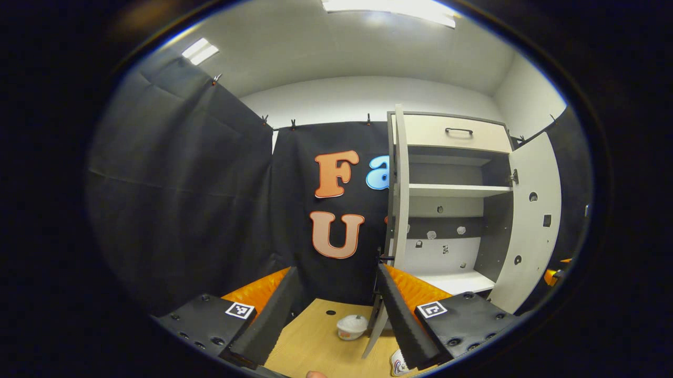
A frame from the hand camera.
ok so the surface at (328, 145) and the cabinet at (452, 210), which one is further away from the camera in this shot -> surface at (328, 145)
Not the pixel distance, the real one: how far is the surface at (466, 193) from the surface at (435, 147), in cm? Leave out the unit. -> 26.9
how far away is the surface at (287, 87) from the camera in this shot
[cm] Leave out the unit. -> 189.4
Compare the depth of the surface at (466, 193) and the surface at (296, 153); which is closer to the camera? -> surface at (466, 193)
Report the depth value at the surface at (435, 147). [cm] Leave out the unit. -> 51.1
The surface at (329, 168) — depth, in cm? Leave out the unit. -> 99.5
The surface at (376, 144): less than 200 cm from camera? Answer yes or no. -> yes
